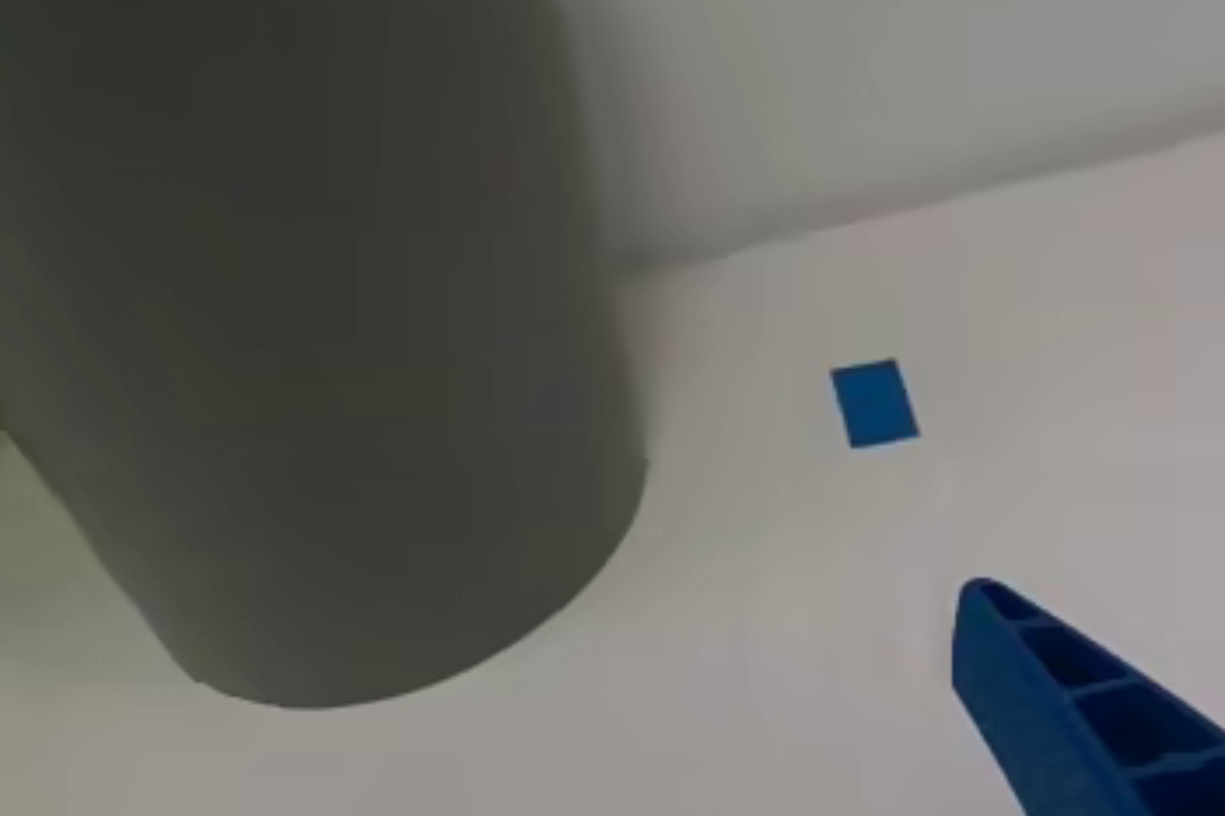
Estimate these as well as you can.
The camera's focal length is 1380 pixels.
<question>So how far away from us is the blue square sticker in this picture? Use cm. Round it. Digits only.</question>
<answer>40</answer>
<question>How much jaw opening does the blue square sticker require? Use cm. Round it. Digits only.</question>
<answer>2</answer>
